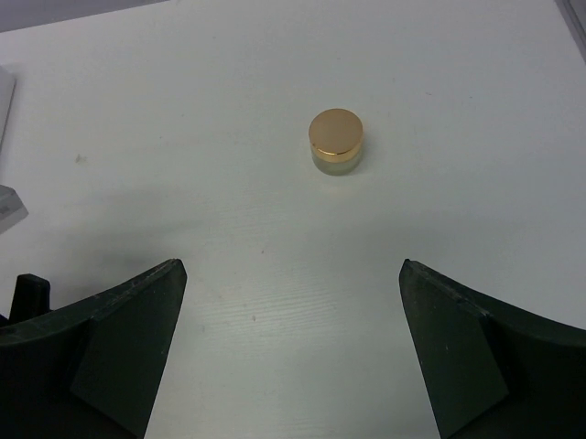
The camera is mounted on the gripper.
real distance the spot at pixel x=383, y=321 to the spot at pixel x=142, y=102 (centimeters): 39.6
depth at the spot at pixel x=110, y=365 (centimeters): 9.2
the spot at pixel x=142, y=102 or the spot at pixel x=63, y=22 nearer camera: spot at pixel x=142, y=102
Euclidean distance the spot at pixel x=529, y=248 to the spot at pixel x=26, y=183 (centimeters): 57.6
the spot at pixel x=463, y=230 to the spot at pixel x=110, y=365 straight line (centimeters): 34.3
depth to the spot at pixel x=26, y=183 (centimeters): 44.9
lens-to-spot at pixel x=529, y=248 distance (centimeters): 34.0
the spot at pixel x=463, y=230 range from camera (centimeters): 35.5
